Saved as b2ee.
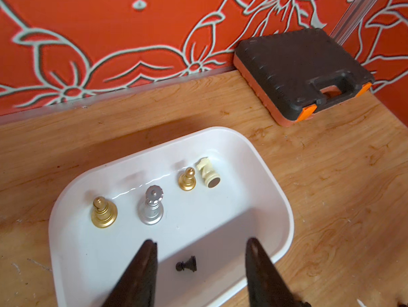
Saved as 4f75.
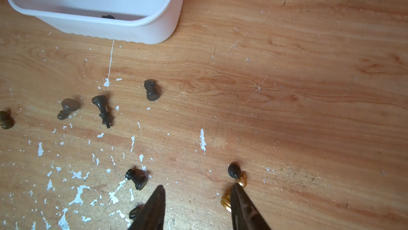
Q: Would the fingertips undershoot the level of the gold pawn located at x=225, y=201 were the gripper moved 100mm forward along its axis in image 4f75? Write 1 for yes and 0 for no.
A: 0
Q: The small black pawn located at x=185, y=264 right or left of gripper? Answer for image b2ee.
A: left
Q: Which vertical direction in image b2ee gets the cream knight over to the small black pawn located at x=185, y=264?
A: down
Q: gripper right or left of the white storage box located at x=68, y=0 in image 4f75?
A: right
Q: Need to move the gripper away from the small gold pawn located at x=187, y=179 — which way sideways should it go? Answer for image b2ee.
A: right
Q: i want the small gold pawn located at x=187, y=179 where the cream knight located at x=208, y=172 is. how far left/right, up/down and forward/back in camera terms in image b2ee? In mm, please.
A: right 29, up 6 and forward 16
